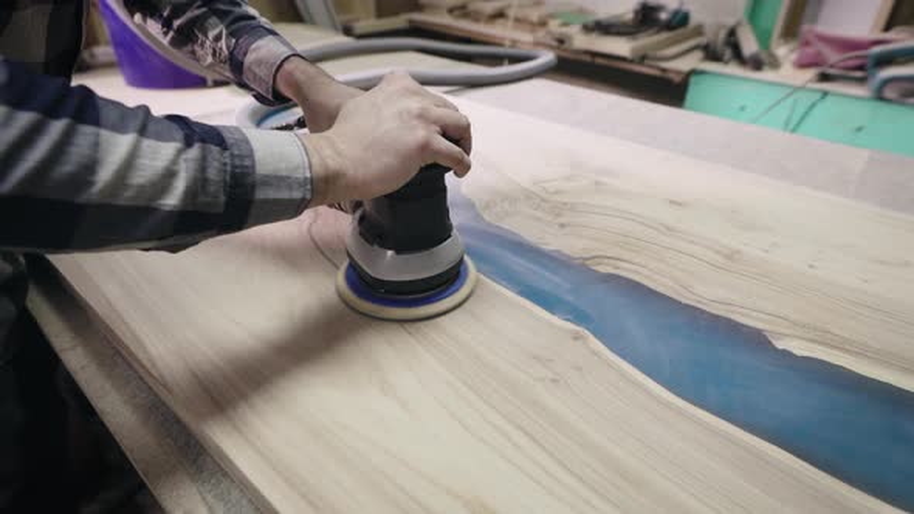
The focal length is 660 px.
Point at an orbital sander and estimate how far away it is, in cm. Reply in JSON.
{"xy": [406, 253], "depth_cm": 71.9}
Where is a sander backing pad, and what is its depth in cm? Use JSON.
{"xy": [405, 302], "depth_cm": 71.9}
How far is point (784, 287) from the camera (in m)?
0.75
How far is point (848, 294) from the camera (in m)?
0.73
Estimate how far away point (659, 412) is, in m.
0.60
